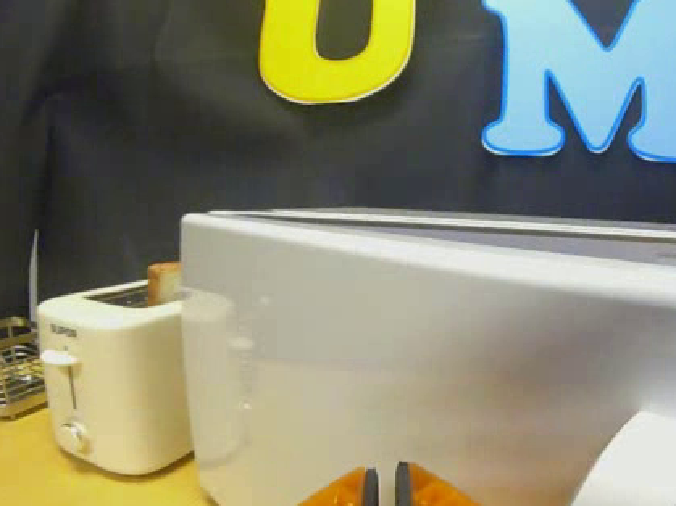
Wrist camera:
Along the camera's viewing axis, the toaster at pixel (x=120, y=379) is 376 millimeters out.
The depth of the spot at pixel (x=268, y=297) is 231 millimeters.
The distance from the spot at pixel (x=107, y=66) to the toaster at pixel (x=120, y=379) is 815 millimeters.
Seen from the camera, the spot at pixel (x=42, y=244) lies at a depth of 971 millimeters.
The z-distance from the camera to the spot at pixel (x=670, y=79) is 573 millimeters.
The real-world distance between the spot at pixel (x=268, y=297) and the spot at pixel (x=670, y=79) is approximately 651 millimeters.
